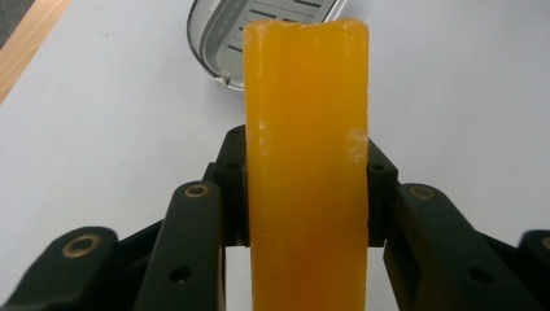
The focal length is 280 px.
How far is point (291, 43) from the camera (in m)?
0.07
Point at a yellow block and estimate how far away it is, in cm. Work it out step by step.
Position in the image: (306, 61)
Endpoints: (248, 165), (365, 165)
Size in the image = 365 - 248 = 117 px
Actual size: about 3.2 cm
Distance from the camera = focal length * actual size / size in the image = 280 * 3.2 / 117 = 7.7 cm
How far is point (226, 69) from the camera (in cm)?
20.4
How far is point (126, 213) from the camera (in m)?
0.24
